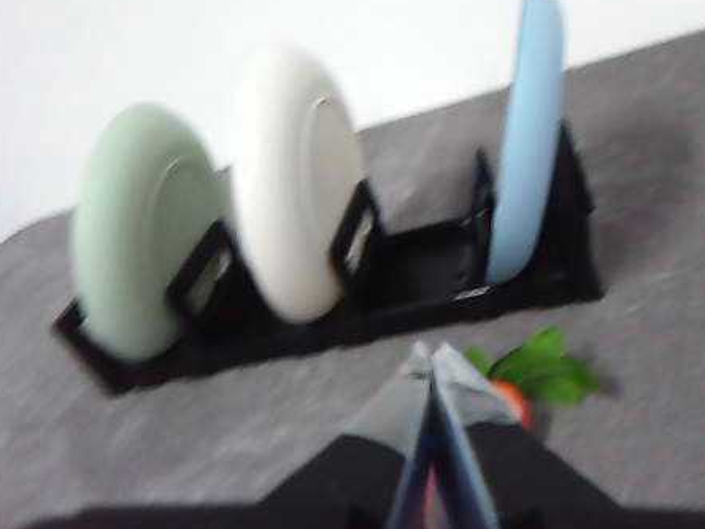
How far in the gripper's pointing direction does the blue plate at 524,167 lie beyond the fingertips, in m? 0.259m
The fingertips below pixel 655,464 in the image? no
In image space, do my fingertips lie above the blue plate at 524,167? no
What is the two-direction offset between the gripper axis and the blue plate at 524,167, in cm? right 5.0cm; down 3.7cm
